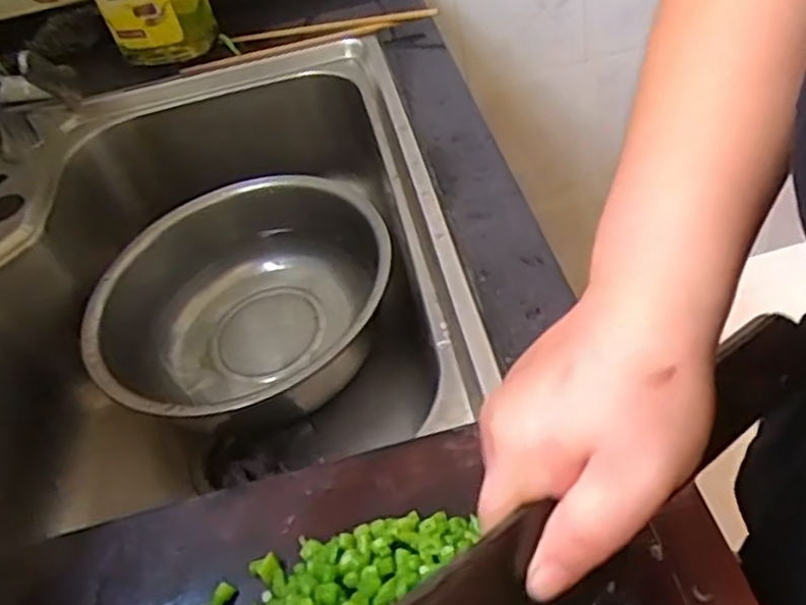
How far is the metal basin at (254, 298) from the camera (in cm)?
69.8
